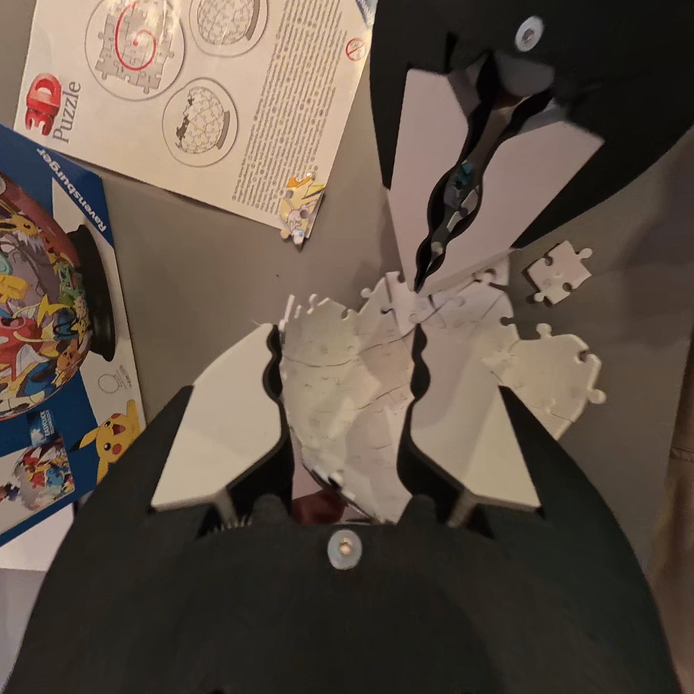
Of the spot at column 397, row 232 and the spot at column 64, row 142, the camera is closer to the spot at column 397, row 232.
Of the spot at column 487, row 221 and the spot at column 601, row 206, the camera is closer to the spot at column 487, row 221.
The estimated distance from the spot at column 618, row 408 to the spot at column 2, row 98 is 44.4 centimetres.
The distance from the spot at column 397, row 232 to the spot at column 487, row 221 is 4.0 centimetres.
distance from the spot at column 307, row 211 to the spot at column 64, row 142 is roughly 16.7 centimetres
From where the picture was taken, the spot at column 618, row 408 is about 18.1 centimetres away.
